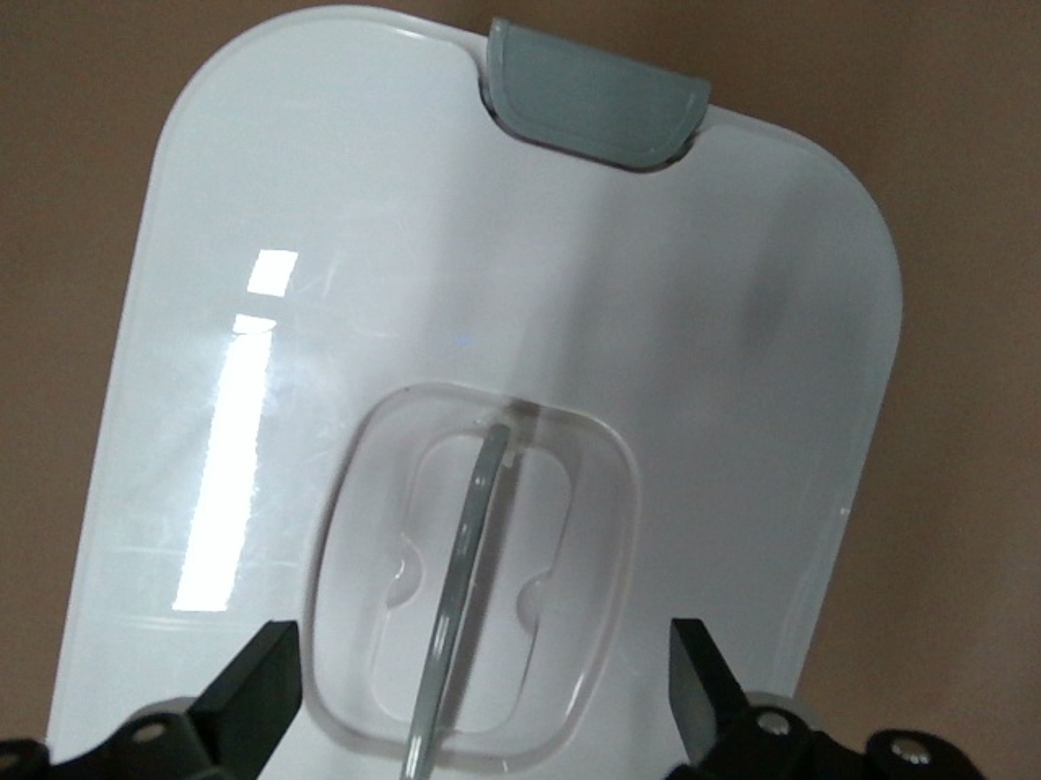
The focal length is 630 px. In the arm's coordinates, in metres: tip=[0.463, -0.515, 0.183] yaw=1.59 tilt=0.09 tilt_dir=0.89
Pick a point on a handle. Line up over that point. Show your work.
Handle: pixel (462, 556)
Going straight down, the gripper lands at: (485, 542)
Error right in the picture ≈ -0.009 m
Error up in the picture ≈ -0.004 m
Picture right, in the arm's axes = (cos(yaw), sin(yaw)) = (cos(1.59), sin(1.59)) = (-0.019, 1.000)
Picture up, in the arm's axes = (-sin(yaw), cos(yaw)) = (-1.000, -0.019)
Move = error right × picture right + error up × picture up = -0.009 × (-0.019, 1.000) + (-0.004) × (-1.000, -0.019) = (0.004, -0.009) m
Goal = tip + move = (0.463, -0.515) + (0.004, -0.009) = (0.467, -0.524) m
Distance to move = √(0.004² + (-0.009)²) = 0.010 m
Lined up to begin with (within 0.02 m)? 0.010 < 0.02, so yes
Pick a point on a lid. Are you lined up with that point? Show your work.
Lid: pixel (326, 242)
Going straight down, the gripper lands at: (485, 542)
Error right in the picture ≈ -0.052 m
Error up in the picture ≈ 0.108 m
Picture right, in the arm's axes = (cos(yaw), sin(yaw)) = (cos(1.59), sin(1.59)) = (-0.019, 1.000)
Picture up, in the arm's axes = (-sin(yaw), cos(yaw)) = (-1.000, -0.019)
Move = error right × picture right + error up × picture up = -0.052 × (-0.019, 1.000) + 0.108 × (-1.000, -0.019) = (-0.107, -0.054) m
Goal = tip + move = (0.463, -0.515) + (-0.107, -0.054) = (0.356, -0.569) m
Distance to move = √((-0.107)² + (-0.054)²) = 0.120 m
Lined up (within 0.02 m)? 0.120 ≥ 0.02, so no
